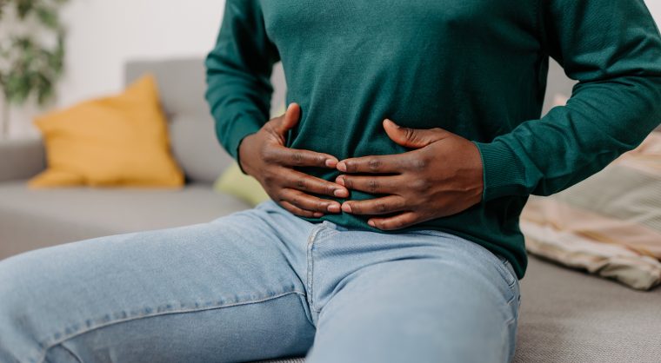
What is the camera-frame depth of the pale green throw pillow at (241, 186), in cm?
179.7
